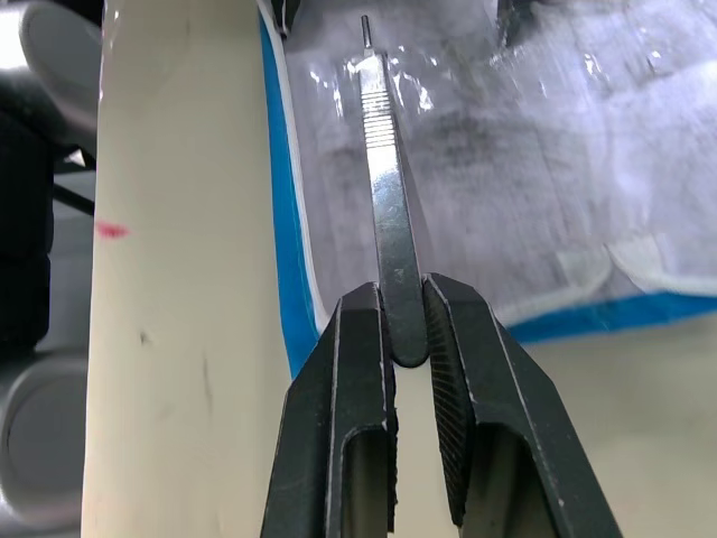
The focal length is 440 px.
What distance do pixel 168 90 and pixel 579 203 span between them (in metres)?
0.13

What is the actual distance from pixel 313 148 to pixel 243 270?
1.57 inches

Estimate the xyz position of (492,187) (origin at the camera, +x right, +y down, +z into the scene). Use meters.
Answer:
(0.036, -0.021, 0.120)

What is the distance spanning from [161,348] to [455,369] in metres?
0.09

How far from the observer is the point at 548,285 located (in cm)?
11.8

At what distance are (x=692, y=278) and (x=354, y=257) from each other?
9.4 centimetres

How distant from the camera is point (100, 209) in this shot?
5.35 inches

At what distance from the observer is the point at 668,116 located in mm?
135

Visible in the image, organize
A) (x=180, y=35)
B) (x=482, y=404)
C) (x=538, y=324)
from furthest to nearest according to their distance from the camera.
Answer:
(x=180, y=35), (x=538, y=324), (x=482, y=404)

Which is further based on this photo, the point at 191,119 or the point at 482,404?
the point at 191,119

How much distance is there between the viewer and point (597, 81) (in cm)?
13.6

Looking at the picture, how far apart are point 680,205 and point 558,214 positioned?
0.04m

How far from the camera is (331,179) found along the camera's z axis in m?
0.12

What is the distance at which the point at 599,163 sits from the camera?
4.99 inches

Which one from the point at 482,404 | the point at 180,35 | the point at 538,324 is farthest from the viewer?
the point at 180,35

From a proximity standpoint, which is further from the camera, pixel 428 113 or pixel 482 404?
pixel 428 113

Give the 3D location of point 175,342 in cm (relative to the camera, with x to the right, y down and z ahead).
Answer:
(-5.1, 2.2, 12.2)

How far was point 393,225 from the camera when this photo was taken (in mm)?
104

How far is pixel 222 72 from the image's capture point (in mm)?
146

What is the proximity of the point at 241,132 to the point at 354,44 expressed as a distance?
1.74 inches

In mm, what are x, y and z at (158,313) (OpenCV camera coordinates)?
(-57, 14, 124)

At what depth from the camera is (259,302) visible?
0.12 metres

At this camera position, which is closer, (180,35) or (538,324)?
(538,324)
